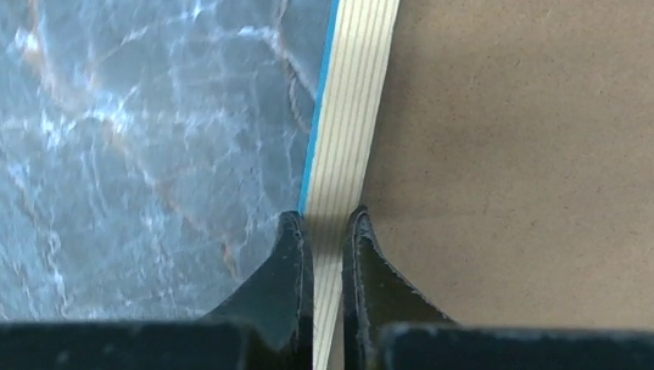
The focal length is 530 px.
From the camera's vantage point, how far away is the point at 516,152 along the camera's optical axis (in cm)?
16.1

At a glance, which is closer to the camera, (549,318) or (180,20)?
(180,20)

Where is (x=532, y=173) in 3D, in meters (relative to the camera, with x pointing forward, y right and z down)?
(0.164, 0.065, -0.004)

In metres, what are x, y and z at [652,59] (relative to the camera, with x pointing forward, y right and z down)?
(0.150, 0.095, -0.037)

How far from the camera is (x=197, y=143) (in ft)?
0.508

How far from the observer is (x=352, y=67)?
14.0 cm

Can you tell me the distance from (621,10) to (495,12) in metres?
0.036

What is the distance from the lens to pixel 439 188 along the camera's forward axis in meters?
0.163

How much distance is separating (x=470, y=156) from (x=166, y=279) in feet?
0.339

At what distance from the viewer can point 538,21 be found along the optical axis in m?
0.146

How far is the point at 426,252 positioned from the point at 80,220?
0.355 ft

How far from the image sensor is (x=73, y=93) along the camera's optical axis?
0.148 m

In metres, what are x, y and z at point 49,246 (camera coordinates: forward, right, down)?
(0.164, -0.085, 0.019)

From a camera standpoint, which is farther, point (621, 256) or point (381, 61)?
point (621, 256)

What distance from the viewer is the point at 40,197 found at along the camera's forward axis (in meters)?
0.158

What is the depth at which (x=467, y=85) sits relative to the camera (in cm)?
15.2

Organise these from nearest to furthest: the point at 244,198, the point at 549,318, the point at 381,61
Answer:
1. the point at 381,61
2. the point at 244,198
3. the point at 549,318

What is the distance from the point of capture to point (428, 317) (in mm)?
82

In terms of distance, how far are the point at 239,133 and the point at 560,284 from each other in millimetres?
119

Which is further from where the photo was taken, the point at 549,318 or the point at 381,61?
the point at 549,318

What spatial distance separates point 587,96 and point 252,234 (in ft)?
0.362

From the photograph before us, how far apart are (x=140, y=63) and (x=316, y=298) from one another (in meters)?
0.093

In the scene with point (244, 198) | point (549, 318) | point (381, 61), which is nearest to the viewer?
point (381, 61)
